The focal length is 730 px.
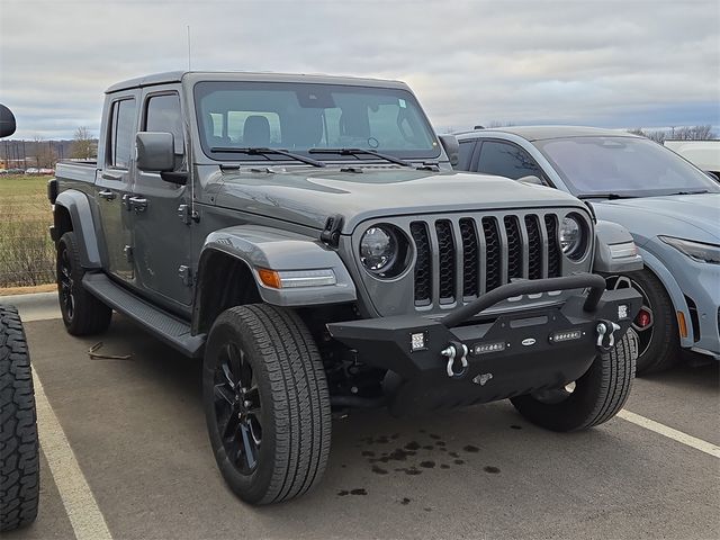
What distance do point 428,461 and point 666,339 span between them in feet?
7.10

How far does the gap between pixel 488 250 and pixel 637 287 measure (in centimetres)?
232

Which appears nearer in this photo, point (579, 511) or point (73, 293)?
point (579, 511)

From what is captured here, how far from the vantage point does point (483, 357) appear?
9.92 feet

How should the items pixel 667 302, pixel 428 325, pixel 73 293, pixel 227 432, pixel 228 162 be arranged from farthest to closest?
pixel 73 293
pixel 667 302
pixel 228 162
pixel 227 432
pixel 428 325

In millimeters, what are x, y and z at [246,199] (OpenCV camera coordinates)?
(-573, -357, 3719)

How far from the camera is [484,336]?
9.89 feet

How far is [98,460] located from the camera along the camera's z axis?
3.83m

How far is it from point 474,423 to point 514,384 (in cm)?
116

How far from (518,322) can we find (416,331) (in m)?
0.50

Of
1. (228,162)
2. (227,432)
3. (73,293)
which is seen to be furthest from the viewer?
(73,293)

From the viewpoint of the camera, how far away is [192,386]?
5035 millimetres

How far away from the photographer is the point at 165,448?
157 inches

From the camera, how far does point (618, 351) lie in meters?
3.91

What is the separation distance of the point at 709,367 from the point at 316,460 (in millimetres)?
3670

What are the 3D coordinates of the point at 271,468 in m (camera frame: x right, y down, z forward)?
(-0.37, 0.84, 3.11)

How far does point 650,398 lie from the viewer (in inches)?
190

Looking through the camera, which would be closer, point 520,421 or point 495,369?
point 495,369

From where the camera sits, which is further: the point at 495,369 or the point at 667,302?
the point at 667,302

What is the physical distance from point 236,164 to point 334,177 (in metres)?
0.65

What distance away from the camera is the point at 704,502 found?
3410 millimetres

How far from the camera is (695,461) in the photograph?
3.85 m

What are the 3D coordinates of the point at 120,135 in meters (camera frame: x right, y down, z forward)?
(-1.81, -1.02, 5.54)
